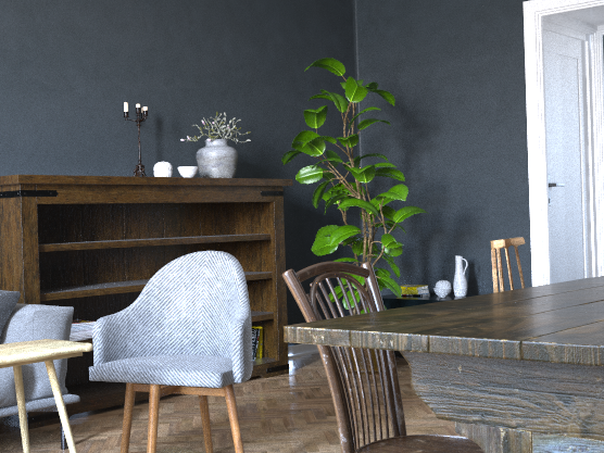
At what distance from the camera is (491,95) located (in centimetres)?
642

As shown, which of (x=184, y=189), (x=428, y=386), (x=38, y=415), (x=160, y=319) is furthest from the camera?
(x=184, y=189)

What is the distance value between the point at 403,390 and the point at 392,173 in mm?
1417

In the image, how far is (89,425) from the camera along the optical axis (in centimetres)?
446

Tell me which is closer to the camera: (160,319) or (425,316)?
(425,316)

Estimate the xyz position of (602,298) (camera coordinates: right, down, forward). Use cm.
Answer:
(67, 16, 216)

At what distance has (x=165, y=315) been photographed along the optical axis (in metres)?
3.79

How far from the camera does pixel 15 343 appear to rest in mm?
3129

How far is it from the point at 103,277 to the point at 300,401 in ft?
4.18

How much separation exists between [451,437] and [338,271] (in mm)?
471

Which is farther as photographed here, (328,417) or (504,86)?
(504,86)

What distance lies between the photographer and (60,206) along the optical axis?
5014 mm

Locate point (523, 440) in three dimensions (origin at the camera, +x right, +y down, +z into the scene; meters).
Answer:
(0.38, 0.37, 1.68)

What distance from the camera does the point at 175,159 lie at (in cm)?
571

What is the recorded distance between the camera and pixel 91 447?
13.2 feet

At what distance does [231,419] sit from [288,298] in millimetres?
2999

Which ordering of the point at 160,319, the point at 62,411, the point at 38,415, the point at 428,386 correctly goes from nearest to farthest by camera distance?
the point at 428,386 < the point at 62,411 < the point at 160,319 < the point at 38,415

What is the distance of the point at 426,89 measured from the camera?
6741mm

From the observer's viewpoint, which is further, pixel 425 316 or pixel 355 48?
pixel 355 48

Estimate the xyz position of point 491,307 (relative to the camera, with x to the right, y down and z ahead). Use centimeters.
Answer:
(39, 17, 201)

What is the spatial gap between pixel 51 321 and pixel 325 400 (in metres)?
1.58

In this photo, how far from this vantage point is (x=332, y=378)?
7.02 ft

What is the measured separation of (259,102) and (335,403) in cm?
433
